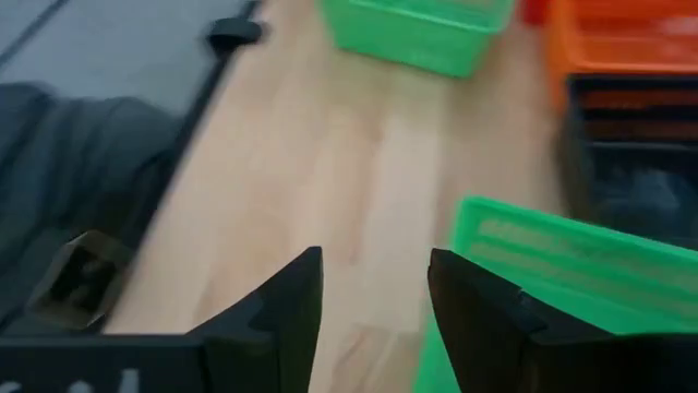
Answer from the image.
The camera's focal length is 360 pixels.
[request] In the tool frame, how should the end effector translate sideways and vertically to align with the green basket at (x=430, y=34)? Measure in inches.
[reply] 2.0 to the right, 3.1 up
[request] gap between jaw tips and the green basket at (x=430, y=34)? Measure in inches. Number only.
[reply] 8.4
